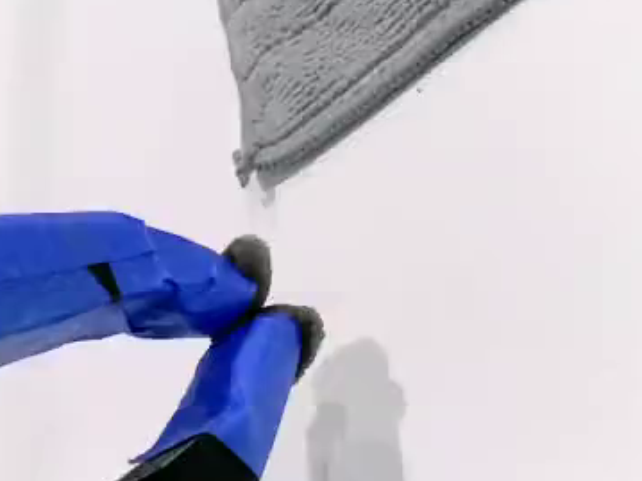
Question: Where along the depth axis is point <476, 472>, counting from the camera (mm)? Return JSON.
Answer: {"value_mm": 132}

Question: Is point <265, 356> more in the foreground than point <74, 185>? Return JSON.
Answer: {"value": true}

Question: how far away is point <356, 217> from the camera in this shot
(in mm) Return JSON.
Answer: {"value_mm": 165}

